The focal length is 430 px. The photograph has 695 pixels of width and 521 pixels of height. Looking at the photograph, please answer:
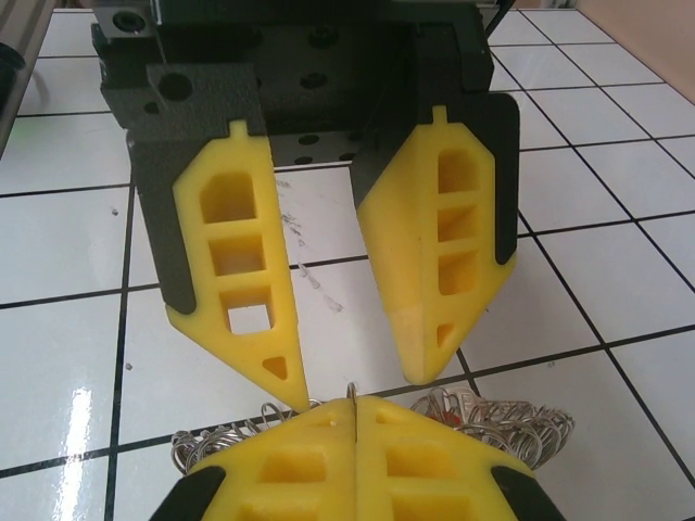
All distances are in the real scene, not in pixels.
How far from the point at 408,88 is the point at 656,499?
0.259 m

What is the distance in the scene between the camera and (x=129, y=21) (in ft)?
0.295

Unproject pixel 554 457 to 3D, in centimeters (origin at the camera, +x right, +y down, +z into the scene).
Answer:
(11.4, 10.6, 23.5)

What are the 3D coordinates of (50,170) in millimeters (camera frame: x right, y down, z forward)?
(-230, -73, 330)

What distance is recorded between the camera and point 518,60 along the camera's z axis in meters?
0.517

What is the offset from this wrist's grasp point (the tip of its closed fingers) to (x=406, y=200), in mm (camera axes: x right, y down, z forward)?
(12, -50, 10)

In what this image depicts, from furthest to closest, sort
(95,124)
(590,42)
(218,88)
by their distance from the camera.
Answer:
(590,42)
(95,124)
(218,88)

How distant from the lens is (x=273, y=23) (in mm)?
84

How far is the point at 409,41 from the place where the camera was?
95 mm

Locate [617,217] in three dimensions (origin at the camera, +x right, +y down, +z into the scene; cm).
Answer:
(22.9, -4.0, 36.1)

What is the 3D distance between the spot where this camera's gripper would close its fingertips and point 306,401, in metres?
0.012

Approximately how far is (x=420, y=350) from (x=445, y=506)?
0.153ft

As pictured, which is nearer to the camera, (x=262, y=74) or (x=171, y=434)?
(x=262, y=74)

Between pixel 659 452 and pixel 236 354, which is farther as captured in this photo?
pixel 659 452

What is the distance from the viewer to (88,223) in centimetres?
30.3

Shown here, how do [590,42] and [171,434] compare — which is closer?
[171,434]

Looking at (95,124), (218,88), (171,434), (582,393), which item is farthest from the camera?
(95,124)

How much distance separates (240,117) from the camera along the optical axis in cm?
8.5

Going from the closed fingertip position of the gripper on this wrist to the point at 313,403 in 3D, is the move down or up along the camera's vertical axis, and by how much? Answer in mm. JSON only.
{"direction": "down", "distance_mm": 43}

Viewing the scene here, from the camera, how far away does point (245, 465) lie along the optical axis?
6.5 cm

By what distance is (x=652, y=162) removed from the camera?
1.359ft

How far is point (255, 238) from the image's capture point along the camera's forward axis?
8.9 centimetres

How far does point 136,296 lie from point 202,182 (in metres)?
0.218

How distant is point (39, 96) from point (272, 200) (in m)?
0.422

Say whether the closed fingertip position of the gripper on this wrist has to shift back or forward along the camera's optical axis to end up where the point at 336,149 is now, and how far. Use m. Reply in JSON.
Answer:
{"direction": "forward", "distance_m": 0.045}

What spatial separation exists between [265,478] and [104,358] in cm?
21.8
